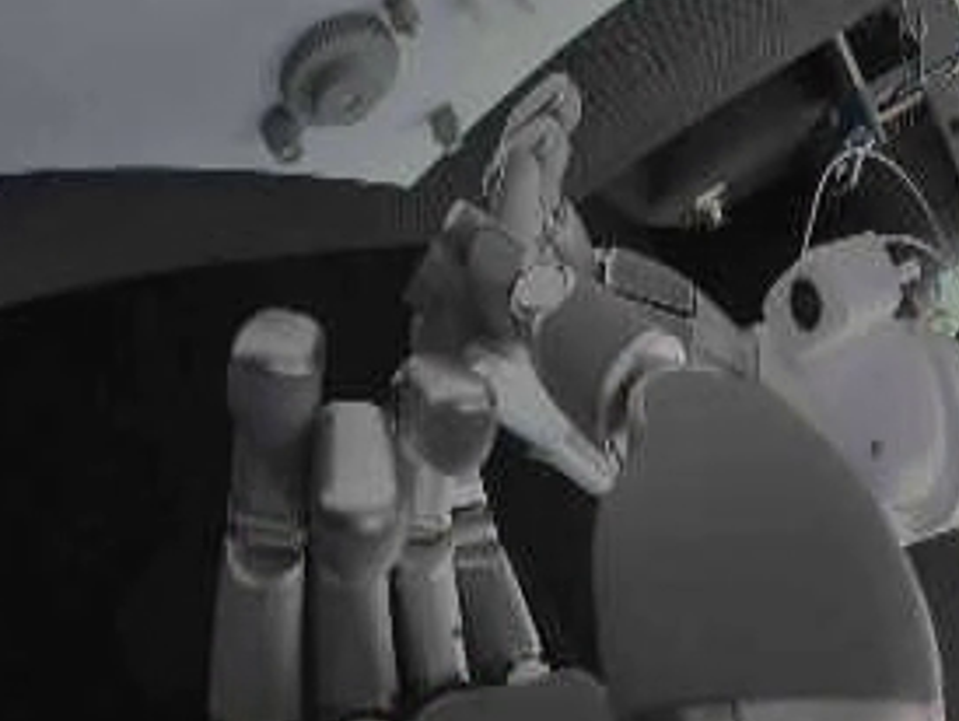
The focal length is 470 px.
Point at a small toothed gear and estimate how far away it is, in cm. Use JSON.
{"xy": [337, 71], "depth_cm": 18.6}
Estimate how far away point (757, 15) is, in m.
0.377
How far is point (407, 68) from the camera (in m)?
0.237
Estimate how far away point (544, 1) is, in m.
0.239
